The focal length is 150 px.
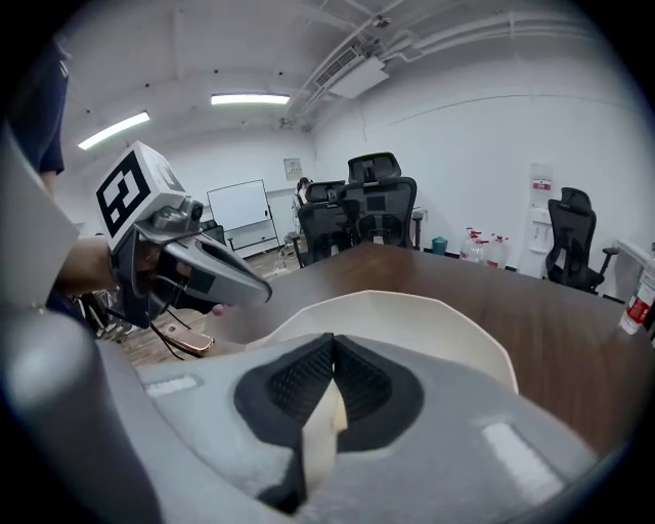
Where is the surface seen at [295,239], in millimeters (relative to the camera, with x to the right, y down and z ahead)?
(-335, -177, 1481)

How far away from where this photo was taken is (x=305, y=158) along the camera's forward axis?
3841 mm

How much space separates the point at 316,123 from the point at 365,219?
4130 millimetres

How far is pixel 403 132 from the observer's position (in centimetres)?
196.5

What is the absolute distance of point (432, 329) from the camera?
20.7 cm

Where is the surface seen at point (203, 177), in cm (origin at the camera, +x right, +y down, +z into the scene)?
(-267.1, -170.3, 252.2)

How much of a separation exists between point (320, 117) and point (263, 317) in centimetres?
477.0

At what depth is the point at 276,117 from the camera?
2.813m

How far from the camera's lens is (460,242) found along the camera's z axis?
1.841m

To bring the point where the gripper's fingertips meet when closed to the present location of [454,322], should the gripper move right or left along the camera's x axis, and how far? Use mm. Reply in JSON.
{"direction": "right", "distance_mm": 187}

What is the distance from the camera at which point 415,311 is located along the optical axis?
230 mm

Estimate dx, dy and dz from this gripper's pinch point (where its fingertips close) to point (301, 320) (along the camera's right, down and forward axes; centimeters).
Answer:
(-3.9, 5.0, 13.5)

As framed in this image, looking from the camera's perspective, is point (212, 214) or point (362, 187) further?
point (212, 214)

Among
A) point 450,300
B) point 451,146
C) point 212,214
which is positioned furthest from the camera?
point 212,214

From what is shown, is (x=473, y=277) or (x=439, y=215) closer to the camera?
(x=473, y=277)

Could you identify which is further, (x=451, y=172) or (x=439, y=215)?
(x=439, y=215)

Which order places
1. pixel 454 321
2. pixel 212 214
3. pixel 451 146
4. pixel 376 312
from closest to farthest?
1. pixel 454 321
2. pixel 376 312
3. pixel 451 146
4. pixel 212 214

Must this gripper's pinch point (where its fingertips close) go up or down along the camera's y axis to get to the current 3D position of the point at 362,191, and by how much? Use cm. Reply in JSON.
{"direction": "up", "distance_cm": 49.5}

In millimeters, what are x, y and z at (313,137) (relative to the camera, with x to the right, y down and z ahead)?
(-449, -3388, 3710)

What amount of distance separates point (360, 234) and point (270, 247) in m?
2.859

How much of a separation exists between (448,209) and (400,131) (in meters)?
1.491

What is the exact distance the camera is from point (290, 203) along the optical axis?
3.828m

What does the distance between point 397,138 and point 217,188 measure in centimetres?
359.3

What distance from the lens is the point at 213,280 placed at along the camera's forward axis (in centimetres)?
10.8

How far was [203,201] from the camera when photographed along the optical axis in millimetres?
2595

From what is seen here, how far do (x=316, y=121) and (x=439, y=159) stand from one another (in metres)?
3.433

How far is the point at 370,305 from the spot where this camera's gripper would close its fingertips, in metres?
0.183
